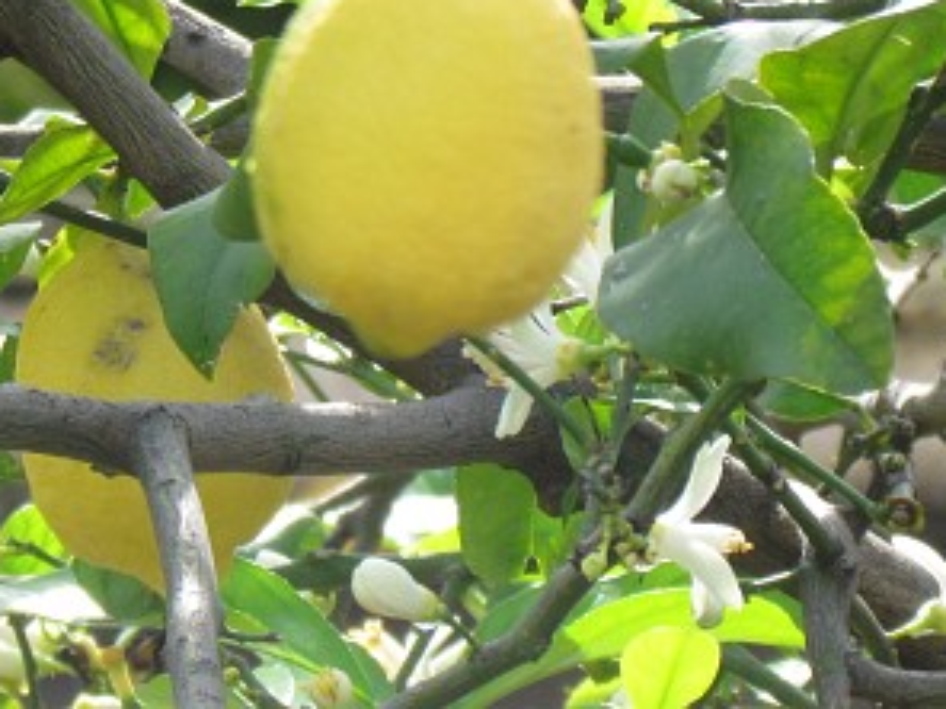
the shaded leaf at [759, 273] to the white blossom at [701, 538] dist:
6.9 inches
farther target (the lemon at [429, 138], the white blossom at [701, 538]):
the white blossom
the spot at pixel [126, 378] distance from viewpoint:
44.0 inches
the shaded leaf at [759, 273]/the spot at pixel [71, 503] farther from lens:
the spot at pixel [71, 503]
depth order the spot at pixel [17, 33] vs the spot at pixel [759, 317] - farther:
the spot at pixel [17, 33]
